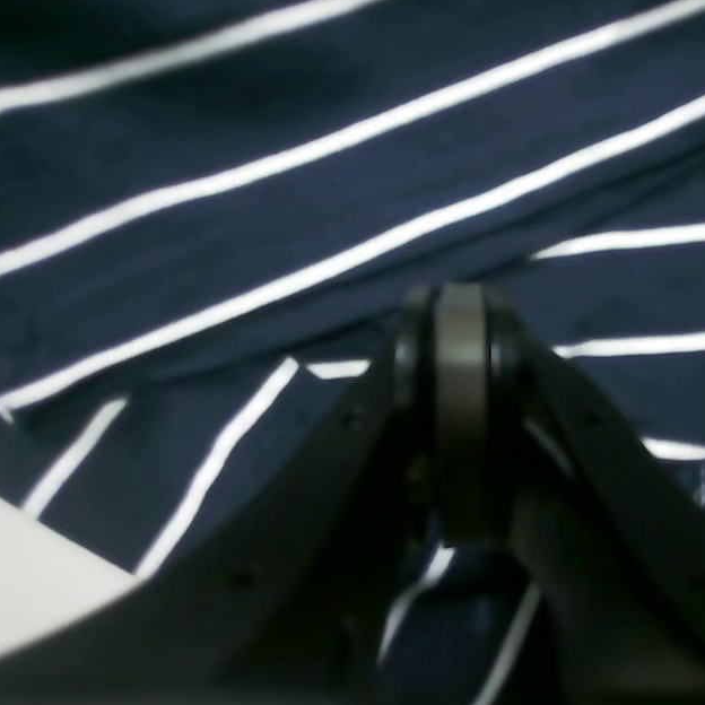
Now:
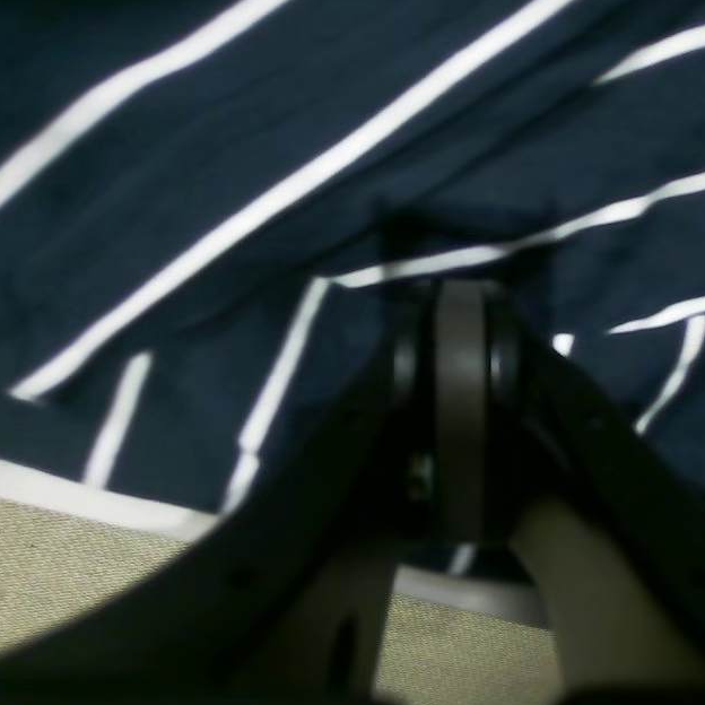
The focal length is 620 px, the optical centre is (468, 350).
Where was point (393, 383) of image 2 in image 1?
on the gripper
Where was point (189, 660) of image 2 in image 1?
on the gripper
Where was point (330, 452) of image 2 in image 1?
on the gripper
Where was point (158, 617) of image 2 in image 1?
on the gripper
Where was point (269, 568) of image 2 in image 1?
on the gripper
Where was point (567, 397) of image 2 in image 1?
on the gripper
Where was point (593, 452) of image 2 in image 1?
on the gripper
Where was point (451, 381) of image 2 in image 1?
moved
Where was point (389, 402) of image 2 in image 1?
on the gripper
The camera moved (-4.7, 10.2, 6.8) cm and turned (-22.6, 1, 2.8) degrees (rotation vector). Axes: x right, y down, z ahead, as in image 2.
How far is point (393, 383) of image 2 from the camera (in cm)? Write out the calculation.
In image 1: it moves with the camera, so can't triangulate
Estimated depth: about 9.0 cm
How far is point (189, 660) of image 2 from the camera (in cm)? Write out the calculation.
In image 1: it moves with the camera, so can't triangulate
Estimated depth: about 4.8 cm
